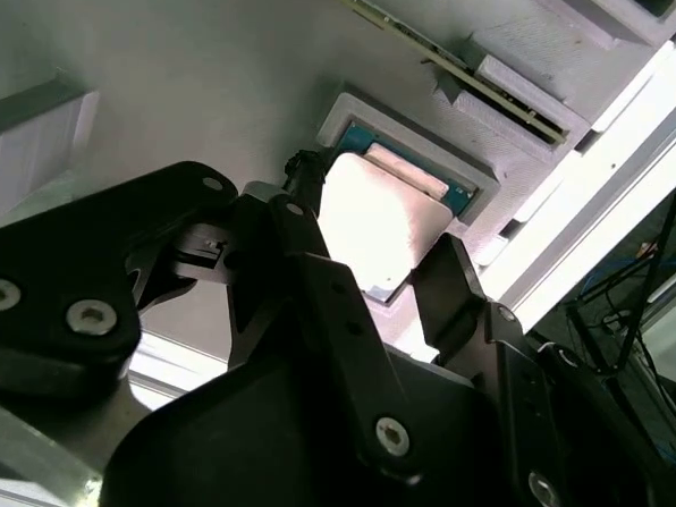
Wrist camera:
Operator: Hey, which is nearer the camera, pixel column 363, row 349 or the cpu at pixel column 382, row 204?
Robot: pixel column 363, row 349
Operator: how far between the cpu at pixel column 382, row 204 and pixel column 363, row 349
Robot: Straight line: 2.8in.
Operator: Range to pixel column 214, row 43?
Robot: Roughly 5.3in from the viewpoint.
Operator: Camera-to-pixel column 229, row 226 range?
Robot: Estimated at 4.2in.
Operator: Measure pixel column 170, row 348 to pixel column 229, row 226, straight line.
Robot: Close to 5.3in.
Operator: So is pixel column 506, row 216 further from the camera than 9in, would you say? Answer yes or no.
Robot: No
